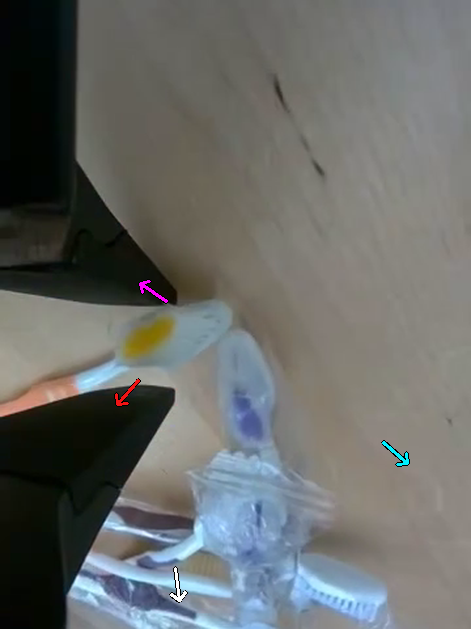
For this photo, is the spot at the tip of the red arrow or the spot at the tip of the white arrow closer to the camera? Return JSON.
{"estimate": "spot at the tip of the red arrow"}
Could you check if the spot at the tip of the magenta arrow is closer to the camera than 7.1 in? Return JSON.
{"estimate": true}
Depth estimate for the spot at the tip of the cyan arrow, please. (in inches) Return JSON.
{"estimate_in": 5}
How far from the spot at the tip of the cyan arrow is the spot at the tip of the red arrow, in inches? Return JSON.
{"estimate_in": 4}
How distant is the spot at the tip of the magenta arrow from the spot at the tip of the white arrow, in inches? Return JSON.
{"estimate_in": 8}
